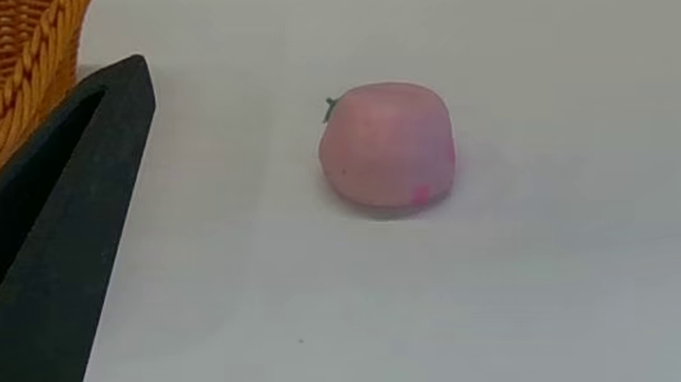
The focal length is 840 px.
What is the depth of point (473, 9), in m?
0.519
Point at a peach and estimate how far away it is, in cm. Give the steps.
Location: (385, 141)
Endpoints: (319, 145), (453, 145)
Size in pixels = 453 - 319 = 134 px
Real size ~ 6.3 cm
Distance from the camera = focal length * real size / size in pixels = 840 * 6.3 / 134 = 39.5 cm
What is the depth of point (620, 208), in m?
0.395
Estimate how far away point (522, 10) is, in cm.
51.8
